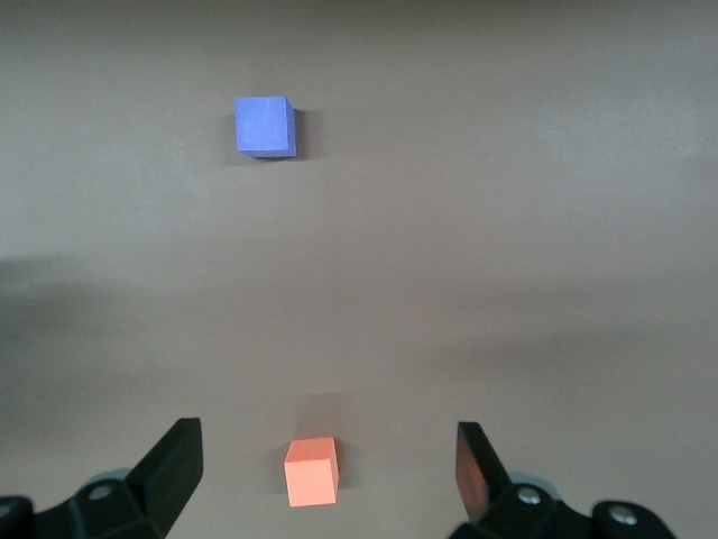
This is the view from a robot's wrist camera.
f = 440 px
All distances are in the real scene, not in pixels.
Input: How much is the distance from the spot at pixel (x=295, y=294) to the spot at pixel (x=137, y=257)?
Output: roughly 21.8 cm
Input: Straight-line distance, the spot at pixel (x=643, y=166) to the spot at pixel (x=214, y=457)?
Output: roughly 70.9 cm
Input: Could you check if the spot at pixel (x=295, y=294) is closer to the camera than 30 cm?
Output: no
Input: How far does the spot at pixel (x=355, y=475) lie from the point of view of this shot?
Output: roughly 62.3 cm
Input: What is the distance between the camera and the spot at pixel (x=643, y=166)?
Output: roughly 56.3 cm
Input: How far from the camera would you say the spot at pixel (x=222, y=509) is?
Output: roughly 63.2 cm
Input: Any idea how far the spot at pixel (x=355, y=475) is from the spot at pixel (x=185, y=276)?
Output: roughly 36.9 cm
